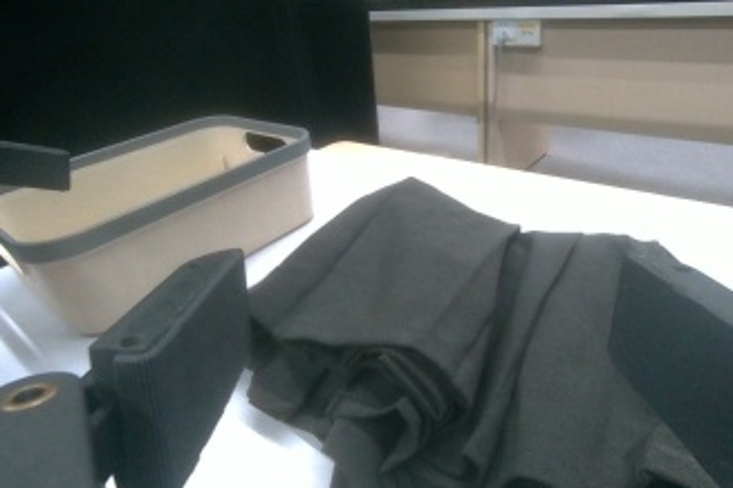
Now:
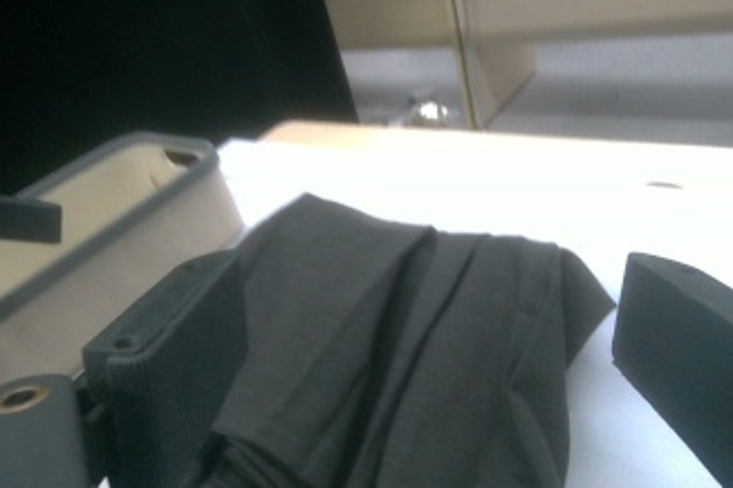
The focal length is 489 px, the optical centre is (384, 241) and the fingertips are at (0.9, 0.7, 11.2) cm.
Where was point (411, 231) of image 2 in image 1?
[506, 225]
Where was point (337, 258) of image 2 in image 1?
[452, 228]
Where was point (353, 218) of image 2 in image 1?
[457, 202]
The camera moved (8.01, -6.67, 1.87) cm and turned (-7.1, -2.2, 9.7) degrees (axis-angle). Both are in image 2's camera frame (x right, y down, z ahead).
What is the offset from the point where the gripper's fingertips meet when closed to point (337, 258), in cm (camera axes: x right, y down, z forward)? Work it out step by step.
In image 1: (452, 228)
Lens distortion: small
Without the rotation = (452, 228) rotated by (7.1, 2.2, -9.7) degrees = (464, 154)
Parallax in x = 464 − 337 = 127 px
Pixels from centre = 464 − 384 = 80 px
Depth = (focal length × move right − pixels from centre × move ahead) ÷ parallax = (489 × 8.01 − 80 × 1.87) ÷ 127 = (3916.89 − 149.6) ÷ 127 = 3767.29 ÷ 127 = 29.7 cm
Right of the camera = (x − centre x) × depth ÷ focal length = (337 − 384) × 29.7 ÷ 489 = -2.9 cm
Down from the camera = (y − centre y) × depth ÷ focal length = (258 − 241) × 29.7 ÷ 489 = 1.0 cm
From the fingertips = (right, down, depth) − fingertips = (-2.9, 1.0, 29.7) − (0.9, 0.7, 11.2) = (-3.8, 0.3, 18.5) cm
Would the fingertips close on that exact spot? no
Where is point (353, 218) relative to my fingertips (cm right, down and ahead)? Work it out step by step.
In image 1: (457, 202)
Lens distortion: small
Without the rotation = (457, 202) rotated by (7.1, 2.2, -9.7) degrees = (465, 126)
Parallax in x = 465 − 353 = 112 px
Pixels from centre = 465 − 384 = 81 px
Depth = (focal length × move right − pixels from centre × move ahead) ÷ parallax = (489 × 8.01 − 81 × 1.87) ÷ 112 = (3916.89 − 151.47) ÷ 112 = 3765.42 ÷ 112 = 33.6 cm
Right of the camera = (x − centre x) × depth ÷ focal length = (353 − 384) × 33.6 ÷ 489 = -2.1 cm
Down from the camera = (y − centre y) × depth ÷ focal length = (218 − 241) × 33.6 ÷ 489 = -1.6 cm
From the fingertips = (right, down, depth) − fingertips = (-2.1, -1.6, 33.6) − (0.9, 0.7, 11.2) = (-3.0, -2.3, 22.4) cm
Would the fingertips close on that exact spot? no
